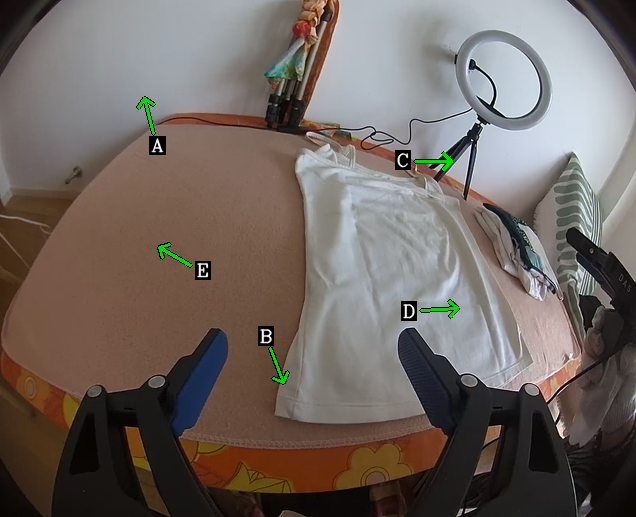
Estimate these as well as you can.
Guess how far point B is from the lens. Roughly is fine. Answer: It's about 165 mm away.
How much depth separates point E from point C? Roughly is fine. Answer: 267 mm.
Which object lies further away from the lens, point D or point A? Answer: My answer is point A.
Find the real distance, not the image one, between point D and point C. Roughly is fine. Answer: Estimated: 399 mm.
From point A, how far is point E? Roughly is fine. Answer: Roughly 549 mm.
